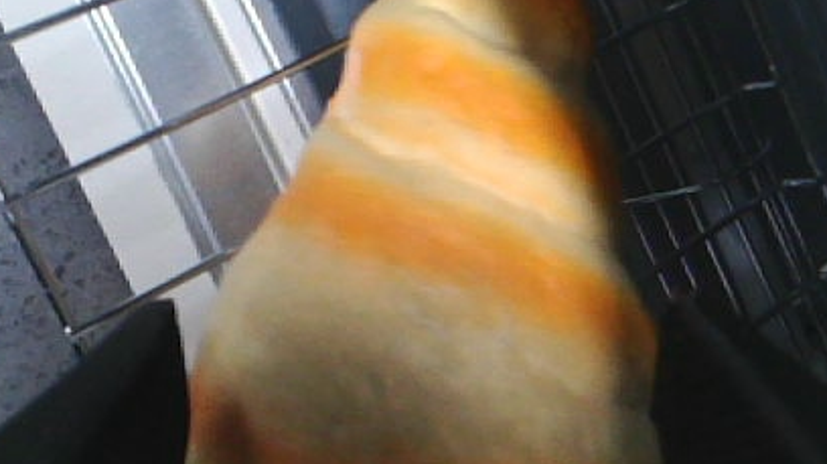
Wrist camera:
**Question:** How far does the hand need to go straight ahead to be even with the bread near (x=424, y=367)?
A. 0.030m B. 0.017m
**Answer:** B

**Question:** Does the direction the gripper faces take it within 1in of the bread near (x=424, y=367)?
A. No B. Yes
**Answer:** B

